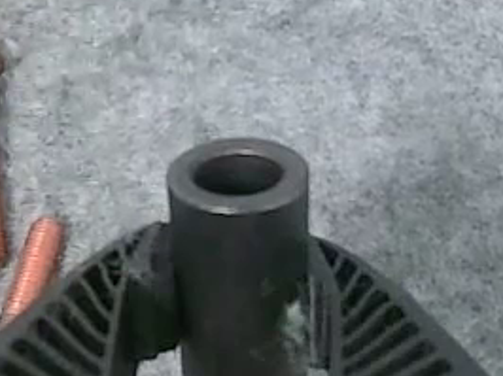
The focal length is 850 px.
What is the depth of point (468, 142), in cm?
26.3
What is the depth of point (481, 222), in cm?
25.0
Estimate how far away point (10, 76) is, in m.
0.278
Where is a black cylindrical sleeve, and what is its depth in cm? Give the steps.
Location: (237, 284)
Opposite edges: (177, 279), (307, 275)
Span in pixels = √((307 - 177)² + (279 - 275)²) = 130 px
Real span ≈ 1.8 cm
Distance = focal length × real span / span in pixels = 850 × 1.8 / 130 = 11.8 cm
